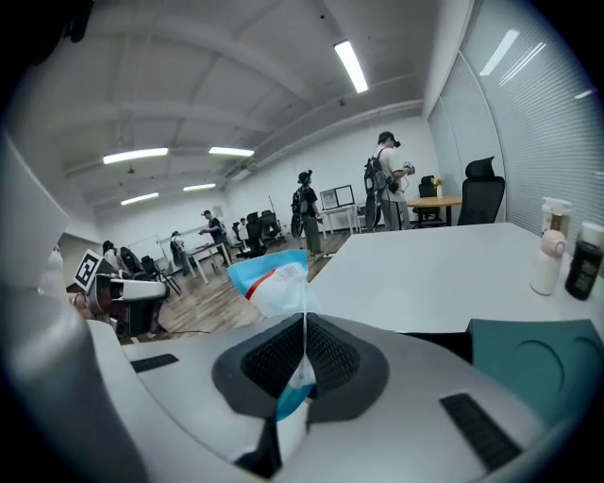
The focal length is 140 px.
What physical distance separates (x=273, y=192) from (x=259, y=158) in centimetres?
126.5

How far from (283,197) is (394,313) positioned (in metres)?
4.728

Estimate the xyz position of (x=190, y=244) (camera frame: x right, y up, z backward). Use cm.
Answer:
(-448.5, -11.1, -473.0)

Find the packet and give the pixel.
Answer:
[273,283]

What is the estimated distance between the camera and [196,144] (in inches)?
114.29

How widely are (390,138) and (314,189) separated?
2.714 metres

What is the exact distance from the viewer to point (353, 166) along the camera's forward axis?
128.41 inches

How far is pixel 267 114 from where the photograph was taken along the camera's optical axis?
2875 millimetres

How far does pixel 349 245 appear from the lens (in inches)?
29.02

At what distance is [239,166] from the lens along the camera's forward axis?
4.404 m

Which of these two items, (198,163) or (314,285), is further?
(198,163)

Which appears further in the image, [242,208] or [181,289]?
[242,208]

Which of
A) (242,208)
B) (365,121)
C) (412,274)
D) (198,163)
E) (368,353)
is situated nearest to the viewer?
(368,353)

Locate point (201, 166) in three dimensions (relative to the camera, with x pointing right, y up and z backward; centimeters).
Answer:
(-351.2, 257.6, -391.5)

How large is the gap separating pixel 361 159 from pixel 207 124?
151.63 inches

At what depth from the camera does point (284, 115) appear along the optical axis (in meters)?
3.091

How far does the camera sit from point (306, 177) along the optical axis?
241.7 centimetres

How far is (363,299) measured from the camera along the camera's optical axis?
333 millimetres
